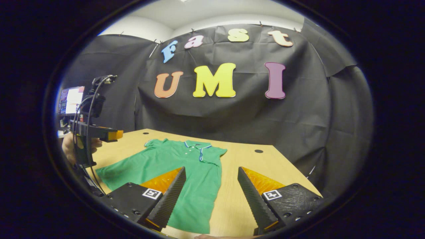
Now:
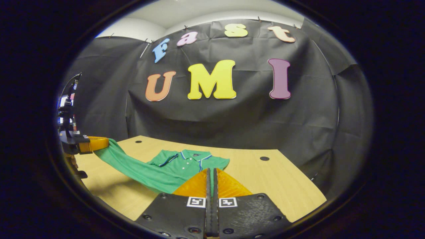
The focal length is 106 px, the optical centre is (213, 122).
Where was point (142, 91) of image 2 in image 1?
[151, 88]
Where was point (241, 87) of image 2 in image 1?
[240, 87]
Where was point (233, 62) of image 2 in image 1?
[234, 65]
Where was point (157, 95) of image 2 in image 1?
[166, 92]
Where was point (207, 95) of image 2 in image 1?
[210, 94]
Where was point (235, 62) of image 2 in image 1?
[236, 65]
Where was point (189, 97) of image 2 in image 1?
[194, 95]
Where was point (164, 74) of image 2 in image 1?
[172, 74]
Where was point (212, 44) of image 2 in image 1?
[216, 48]
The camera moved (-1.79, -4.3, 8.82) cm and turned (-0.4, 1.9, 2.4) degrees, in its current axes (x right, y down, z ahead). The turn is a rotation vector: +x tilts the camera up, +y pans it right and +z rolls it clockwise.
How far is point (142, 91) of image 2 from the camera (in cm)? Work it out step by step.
Match in image 1: (151, 88)
Lens distortion: too large to triangulate
Depth by eye ≈ 79.7 cm
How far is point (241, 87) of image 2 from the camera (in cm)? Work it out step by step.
Match in image 1: (240, 87)
Lens distortion: too large to triangulate
Depth by eye ≈ 60.8 cm
